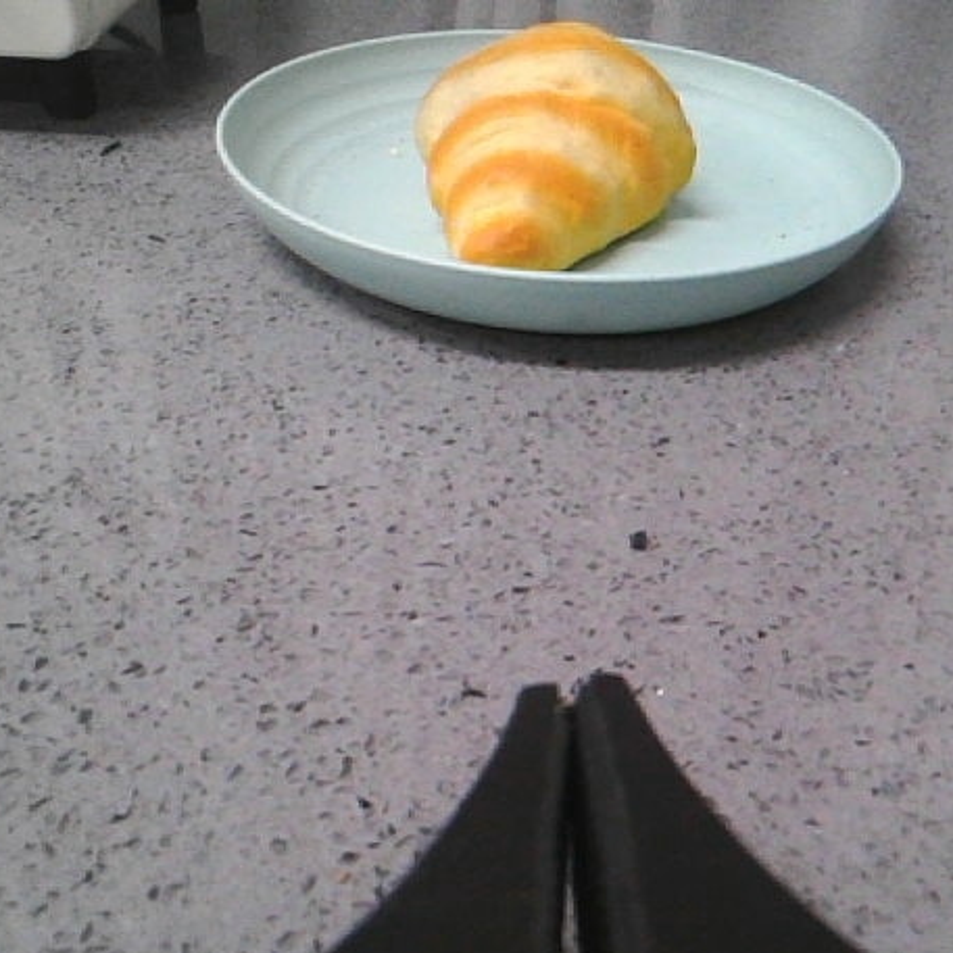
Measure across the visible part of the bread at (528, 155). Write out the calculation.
Actual size ≈ 7.8 cm
Edges: (430, 195), (678, 96)
Size in the image = √((678 − 430)² + (195 − 96)²) = 267 px
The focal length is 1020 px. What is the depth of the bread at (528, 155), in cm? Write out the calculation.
Depth = focal length × actual size ÷ size in the image = 1020 × 7.8 ÷ 267 = 29.8 cm
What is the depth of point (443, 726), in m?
0.17
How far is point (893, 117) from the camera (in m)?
0.42
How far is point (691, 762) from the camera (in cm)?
16.3
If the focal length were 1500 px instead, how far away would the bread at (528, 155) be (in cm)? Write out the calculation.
Depth = focal length × actual size ÷ size in the image = 1500 × 7.8 ÷ 267 = 43.8 cm
